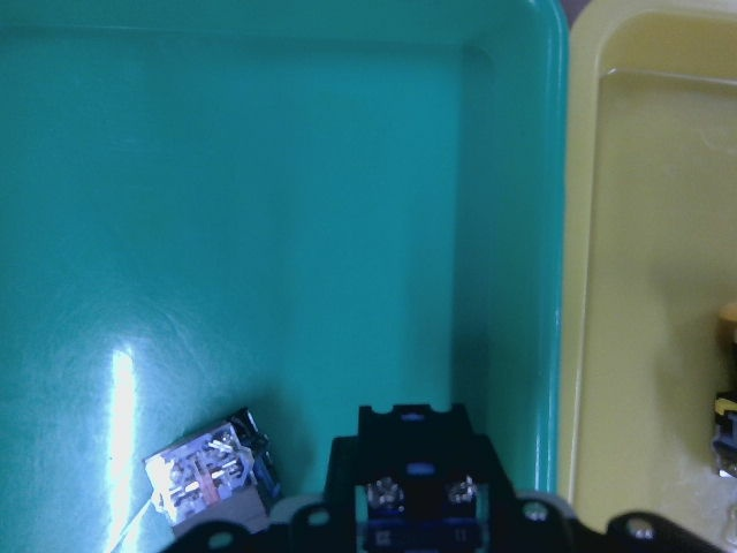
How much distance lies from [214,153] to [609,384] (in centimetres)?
18.8

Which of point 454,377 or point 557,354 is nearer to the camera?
point 557,354

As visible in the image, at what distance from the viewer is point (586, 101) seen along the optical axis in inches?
7.79

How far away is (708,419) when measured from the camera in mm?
227

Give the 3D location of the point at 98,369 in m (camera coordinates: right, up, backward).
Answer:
(-0.106, -0.036, -0.209)

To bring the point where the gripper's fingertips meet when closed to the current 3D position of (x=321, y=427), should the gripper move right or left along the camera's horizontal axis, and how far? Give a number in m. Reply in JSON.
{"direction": "left", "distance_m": 0.031}

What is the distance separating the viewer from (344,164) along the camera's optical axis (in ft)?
0.709

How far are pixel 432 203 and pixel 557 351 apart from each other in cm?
7.5

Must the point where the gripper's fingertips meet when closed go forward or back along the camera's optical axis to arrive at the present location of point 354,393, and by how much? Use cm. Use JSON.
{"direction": "forward", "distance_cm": 5.4}

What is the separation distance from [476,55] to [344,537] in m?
0.188

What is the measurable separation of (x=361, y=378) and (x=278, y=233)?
67 mm

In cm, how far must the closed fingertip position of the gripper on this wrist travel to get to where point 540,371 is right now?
6.2

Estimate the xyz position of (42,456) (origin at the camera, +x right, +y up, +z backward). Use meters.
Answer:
(-0.128, -0.070, -0.207)

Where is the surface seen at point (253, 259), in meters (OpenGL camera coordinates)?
(-0.047, 0.007, -0.213)

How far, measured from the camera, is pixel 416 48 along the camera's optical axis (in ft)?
0.716

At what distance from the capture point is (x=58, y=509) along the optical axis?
0.681 feet

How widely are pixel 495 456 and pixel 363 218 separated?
0.114m

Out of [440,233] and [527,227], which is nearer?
[527,227]

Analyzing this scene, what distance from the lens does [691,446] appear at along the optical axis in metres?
0.226

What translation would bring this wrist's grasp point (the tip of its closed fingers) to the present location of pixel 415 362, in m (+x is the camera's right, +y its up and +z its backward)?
(0.006, 0.023, -0.055)

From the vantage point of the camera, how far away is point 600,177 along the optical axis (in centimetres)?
22.5

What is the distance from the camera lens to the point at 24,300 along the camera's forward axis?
20.8cm

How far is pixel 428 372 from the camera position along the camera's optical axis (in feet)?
0.707

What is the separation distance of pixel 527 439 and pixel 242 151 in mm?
154
